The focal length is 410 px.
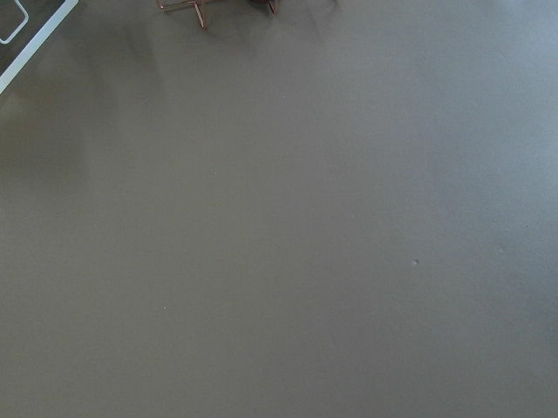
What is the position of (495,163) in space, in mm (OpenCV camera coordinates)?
(249, -56, 467)

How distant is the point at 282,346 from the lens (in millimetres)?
386

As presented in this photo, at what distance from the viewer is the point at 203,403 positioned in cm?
36.5

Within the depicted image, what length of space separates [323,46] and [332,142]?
0.421 feet

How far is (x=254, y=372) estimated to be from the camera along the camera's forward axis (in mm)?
377

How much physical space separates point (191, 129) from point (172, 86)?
0.189ft

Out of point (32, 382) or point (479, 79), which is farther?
point (479, 79)

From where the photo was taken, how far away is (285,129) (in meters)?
0.454

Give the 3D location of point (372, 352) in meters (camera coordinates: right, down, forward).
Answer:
(0.090, 0.136, 0.392)

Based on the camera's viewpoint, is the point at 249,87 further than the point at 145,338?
Yes

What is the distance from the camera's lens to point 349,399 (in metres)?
0.377

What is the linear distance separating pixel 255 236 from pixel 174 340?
125mm

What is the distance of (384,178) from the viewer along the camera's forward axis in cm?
44.7

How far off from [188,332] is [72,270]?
0.415 ft

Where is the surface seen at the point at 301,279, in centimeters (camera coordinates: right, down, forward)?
(2.2, 6.9, 40.6)

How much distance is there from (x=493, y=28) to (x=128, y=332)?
567 millimetres

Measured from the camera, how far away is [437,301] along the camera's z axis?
412mm

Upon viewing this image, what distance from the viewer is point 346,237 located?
0.424 m

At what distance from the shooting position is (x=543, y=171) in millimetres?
469

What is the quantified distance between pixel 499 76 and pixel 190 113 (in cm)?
38.1
